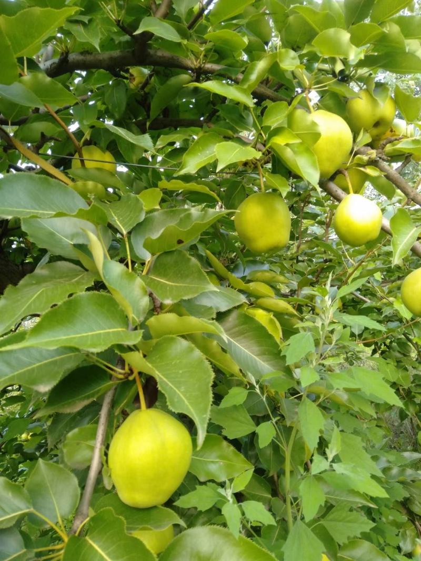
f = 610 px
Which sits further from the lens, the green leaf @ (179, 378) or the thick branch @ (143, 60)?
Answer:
I'd go with the thick branch.
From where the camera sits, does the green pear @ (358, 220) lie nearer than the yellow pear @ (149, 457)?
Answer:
No.
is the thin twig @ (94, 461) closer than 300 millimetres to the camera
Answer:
No.
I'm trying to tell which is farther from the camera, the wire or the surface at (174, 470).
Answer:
The farther one is the wire.
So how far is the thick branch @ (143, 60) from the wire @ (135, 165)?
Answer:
~150 millimetres
